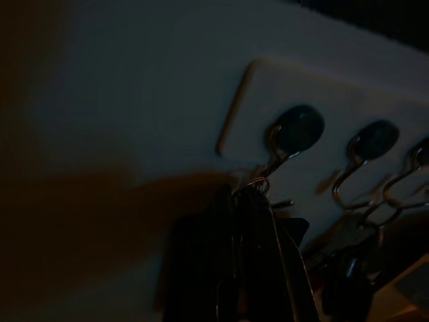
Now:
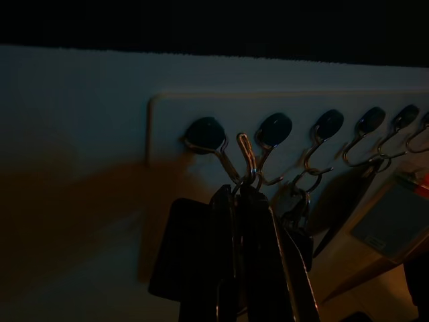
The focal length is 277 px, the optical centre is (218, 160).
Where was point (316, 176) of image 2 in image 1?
[393, 210]
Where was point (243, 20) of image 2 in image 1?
out of view
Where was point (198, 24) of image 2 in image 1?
out of view
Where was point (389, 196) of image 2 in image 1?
out of view
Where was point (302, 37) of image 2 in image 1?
out of view
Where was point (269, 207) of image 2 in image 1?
on the gripper
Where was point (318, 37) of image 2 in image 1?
out of view
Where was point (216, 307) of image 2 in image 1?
on the gripper
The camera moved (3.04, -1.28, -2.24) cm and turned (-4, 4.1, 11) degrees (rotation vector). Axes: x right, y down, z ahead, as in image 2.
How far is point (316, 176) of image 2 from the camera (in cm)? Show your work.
Same point in image 1: (393, 210)
Lens distortion: small
Without the rotation = (393, 210) rotated by (4, -4.1, -11) degrees = (370, 158)
Shift in x = 370 − 316 = 54 px
Pixels from centre = 370 − 218 = 152 px
Depth = (focal length × move right − pixels from centre × move ahead) / shift = (277 × 3.04 − 152 × (-2.24)) / 54 = (842.08 − (-340.48)) / 54 = 1182.56 / 54 = 21.9 cm
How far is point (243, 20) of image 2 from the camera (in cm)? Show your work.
Same point in image 1: out of view, so can't triangulate
Estimated depth ≈ 10.9 cm
